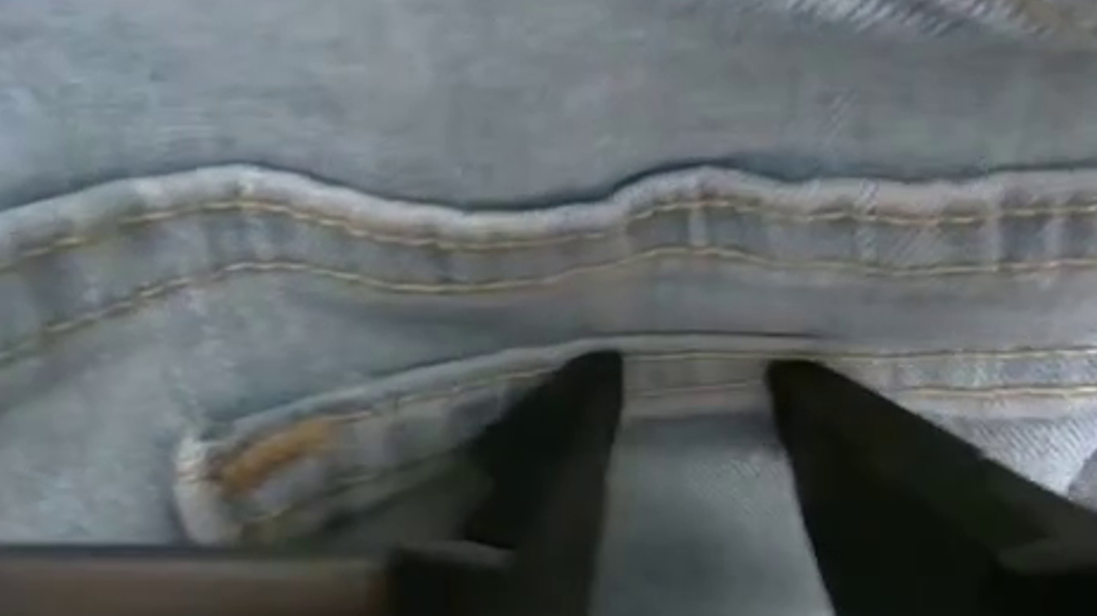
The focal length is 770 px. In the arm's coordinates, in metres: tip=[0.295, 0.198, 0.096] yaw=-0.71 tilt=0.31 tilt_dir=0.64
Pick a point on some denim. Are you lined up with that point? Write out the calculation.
Denim: pixel (363, 117)
Where the gripper would land: (692, 386)
Offset right in the picture ≈ -0.040 m
Offset up in the picture ≈ 0.036 m
Picture right, in the arm's axes = (cos(yaw), sin(yaw)) = (cos(-0.71), sin(-0.71)) = (0.758, -0.652)
Picture up, in the arm's axes = (-sin(yaw), cos(yaw)) = (0.652, 0.758)
Move = offset right × picture right + offset up × picture up = -0.040 × (0.758, -0.652) + 0.036 × (0.652, 0.758) = (-0.007, 0.053) m
Goal = tip + move = (0.295, 0.198) + (-0.007, 0.053) = (0.288, 0.251) m
Distance to move = √((-0.007)² + 0.053²) = 0.053 m
Lined up (within 0.02 m)? 0.053 ≥ 0.02, so no
